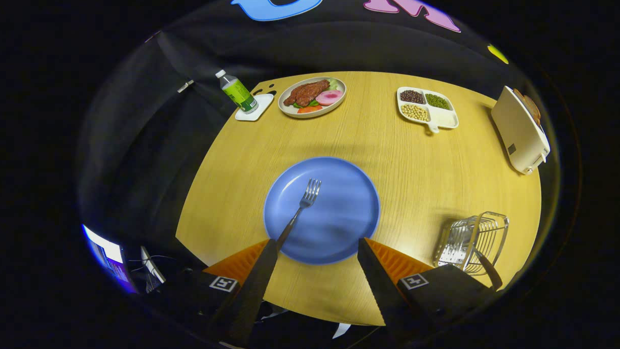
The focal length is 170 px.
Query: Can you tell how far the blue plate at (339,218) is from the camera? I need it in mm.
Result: It's roughly 266 mm from the lens.
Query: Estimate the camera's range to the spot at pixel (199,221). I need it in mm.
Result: Estimated at 370 mm.
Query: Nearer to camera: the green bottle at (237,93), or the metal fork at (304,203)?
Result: That would be the metal fork.
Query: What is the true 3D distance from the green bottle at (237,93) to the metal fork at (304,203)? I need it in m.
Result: Just about 0.443 m.
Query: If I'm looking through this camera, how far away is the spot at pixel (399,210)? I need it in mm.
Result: It's about 244 mm away.
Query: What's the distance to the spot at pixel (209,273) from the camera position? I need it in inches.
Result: The spot at pixel (209,273) sits about 2.7 in away.
